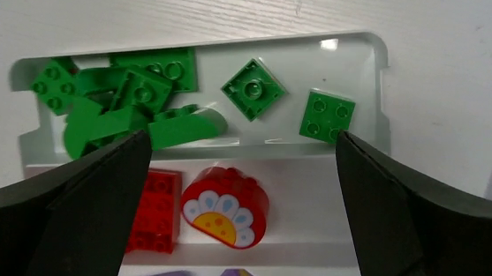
If a line-scan sensor read this frame column by column starting from the left edge, which would it capture first, the green lego at pixel 252,89 or the green studded plastic brick at pixel 329,112? Answer: the green lego
Say the green studded plastic brick at pixel 329,112 is blown rightward. Does it drift toward the edge or the middle of the image? Answer: the edge
